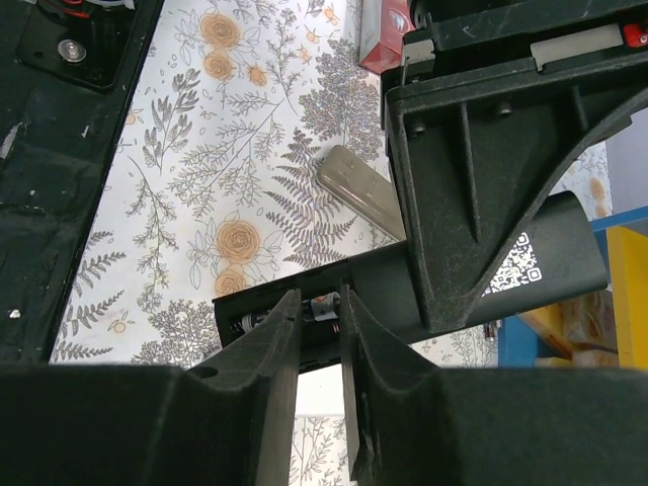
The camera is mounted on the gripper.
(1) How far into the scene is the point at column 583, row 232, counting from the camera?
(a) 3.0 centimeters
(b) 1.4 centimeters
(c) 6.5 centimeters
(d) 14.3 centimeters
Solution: d
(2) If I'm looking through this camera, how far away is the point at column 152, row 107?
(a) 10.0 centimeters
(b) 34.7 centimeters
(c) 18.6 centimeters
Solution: b
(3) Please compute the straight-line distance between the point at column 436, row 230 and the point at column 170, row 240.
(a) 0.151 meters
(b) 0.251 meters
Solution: b
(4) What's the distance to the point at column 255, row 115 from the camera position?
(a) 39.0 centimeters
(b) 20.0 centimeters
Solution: a
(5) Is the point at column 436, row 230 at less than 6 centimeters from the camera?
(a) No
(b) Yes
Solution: a
